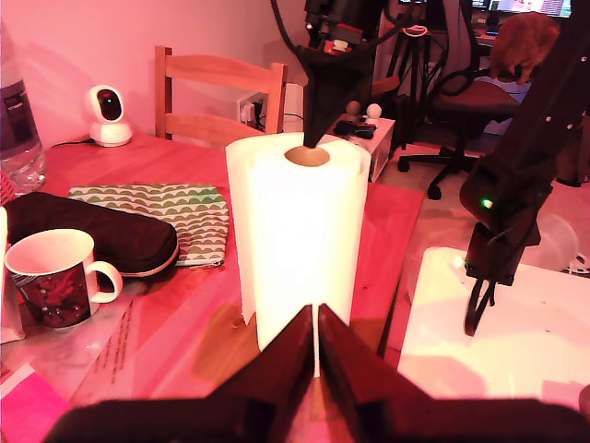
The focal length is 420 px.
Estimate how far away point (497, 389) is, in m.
0.409
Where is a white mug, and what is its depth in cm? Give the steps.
Position in the image: (53, 293)
Endpoints: (42, 231), (88, 317)
Size in the image = sqrt((88 - 42)^2 + (317 - 231)^2) = 98 px
Real size: about 10.7 cm
Depth = focal length * real size / size in the image = 420 * 10.7 / 98 = 45.9 cm
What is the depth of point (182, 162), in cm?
83.1
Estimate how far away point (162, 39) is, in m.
1.044
